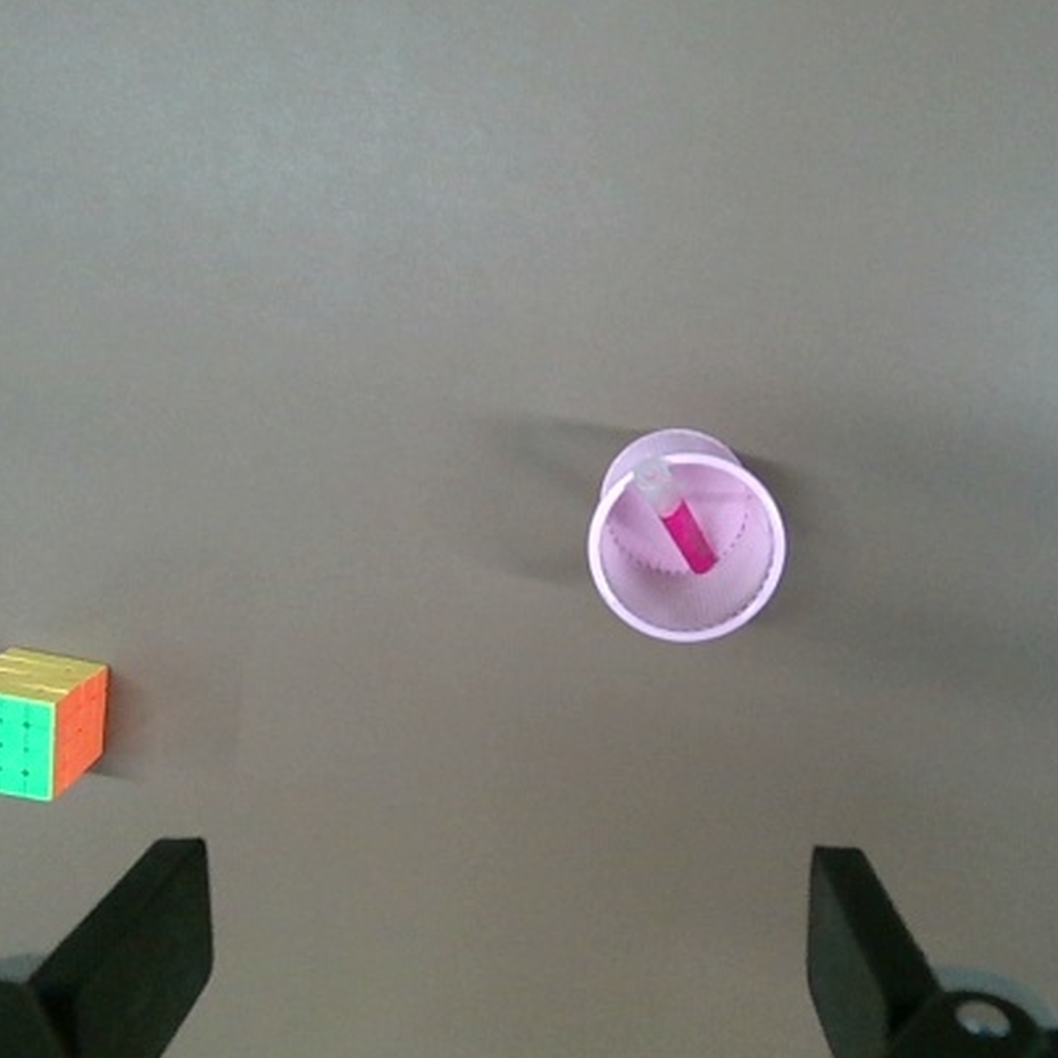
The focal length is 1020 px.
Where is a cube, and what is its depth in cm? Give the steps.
Pixel: (25, 719)
Edges: (14, 796), (35, 650)
Span in the image = sqrt((35 - 14)**2 + (796 - 650)**2) = 148 px
Real span ~ 8.4 cm
Distance = focal length * real span / span in the image = 1020 * 8.4 / 148 = 57.9 cm
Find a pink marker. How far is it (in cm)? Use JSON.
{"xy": [656, 482], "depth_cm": 44.8}
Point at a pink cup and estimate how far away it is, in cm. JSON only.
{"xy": [680, 601], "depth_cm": 52.3}
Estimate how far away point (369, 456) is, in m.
0.562
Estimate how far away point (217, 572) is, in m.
0.581
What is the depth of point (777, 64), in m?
0.507
